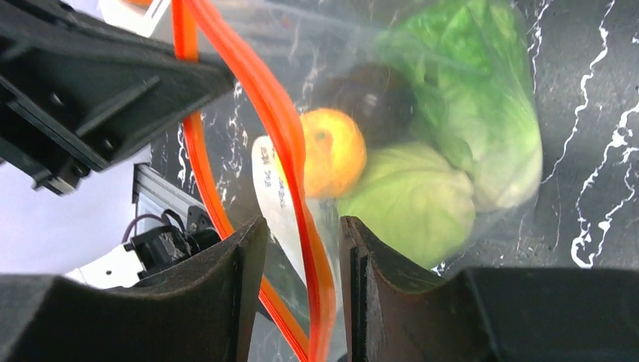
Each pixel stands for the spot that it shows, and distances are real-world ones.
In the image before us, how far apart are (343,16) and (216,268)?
0.371 meters

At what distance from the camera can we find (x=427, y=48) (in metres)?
0.329

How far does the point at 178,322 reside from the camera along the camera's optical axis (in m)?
0.061

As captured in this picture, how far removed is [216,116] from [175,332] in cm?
51.9

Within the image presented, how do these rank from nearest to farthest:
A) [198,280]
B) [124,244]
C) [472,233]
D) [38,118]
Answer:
[198,280] → [38,118] → [472,233] → [124,244]

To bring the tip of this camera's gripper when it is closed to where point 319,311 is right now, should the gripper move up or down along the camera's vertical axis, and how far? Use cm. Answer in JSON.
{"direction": "down", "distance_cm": 4.1}

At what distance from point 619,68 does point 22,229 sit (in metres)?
0.857

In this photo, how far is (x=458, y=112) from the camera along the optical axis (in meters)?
0.317

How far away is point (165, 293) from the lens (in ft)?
0.203

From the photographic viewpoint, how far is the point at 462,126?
0.316 meters

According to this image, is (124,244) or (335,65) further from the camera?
(124,244)

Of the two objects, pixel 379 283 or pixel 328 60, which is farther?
pixel 328 60

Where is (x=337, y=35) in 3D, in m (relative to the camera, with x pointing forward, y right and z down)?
(0.392, 0.021, -0.179)

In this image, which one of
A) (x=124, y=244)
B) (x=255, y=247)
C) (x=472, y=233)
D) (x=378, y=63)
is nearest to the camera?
(x=255, y=247)

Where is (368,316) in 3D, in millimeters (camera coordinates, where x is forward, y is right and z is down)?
(98, 14, 40)

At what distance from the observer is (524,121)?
287mm

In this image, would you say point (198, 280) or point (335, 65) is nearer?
point (198, 280)

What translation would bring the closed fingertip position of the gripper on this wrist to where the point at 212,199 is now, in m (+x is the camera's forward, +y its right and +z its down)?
(0.054, -0.059, -0.008)

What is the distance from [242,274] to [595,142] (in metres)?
0.300

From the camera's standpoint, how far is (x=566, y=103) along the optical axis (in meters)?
0.270

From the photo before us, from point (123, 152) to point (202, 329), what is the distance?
0.139 m

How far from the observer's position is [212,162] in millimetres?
560

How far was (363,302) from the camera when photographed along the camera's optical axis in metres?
0.108

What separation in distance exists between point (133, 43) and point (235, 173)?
37.4 centimetres

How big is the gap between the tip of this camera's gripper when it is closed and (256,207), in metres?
0.368

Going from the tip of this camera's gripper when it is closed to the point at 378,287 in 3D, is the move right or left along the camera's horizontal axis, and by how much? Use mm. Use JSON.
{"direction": "right", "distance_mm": 22}

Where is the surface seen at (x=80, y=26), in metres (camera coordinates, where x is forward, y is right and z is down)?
(0.153, -0.113, -0.075)
